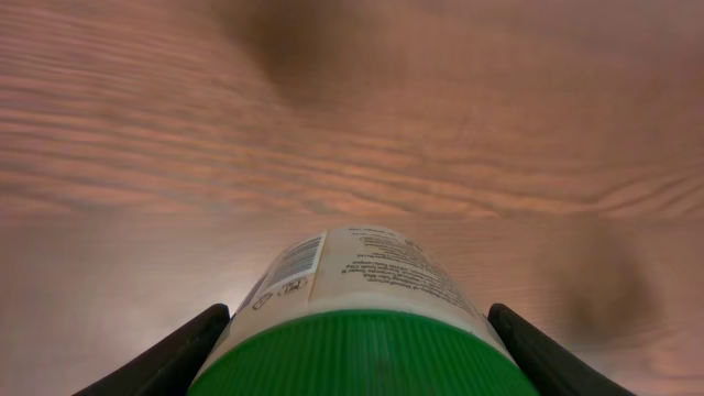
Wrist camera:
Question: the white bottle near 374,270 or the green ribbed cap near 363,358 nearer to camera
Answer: When the white bottle near 374,270 and the green ribbed cap near 363,358 are compared by distance to the camera, the closer is the green ribbed cap.

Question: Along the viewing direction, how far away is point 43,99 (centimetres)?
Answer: Seen from the camera, point 43,99 lies at a depth of 24.7 centimetres.

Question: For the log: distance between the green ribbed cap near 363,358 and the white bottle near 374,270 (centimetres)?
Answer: distance from the green ribbed cap near 363,358 to the white bottle near 374,270 is roughly 2.8 centimetres

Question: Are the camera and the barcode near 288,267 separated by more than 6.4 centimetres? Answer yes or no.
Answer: yes

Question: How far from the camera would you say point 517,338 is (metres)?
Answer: Relative to the camera, point 517,338 sits at a depth of 0.075 metres.

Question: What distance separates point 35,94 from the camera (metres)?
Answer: In camera coordinates, point 35,94 has a depth of 0.246 metres.

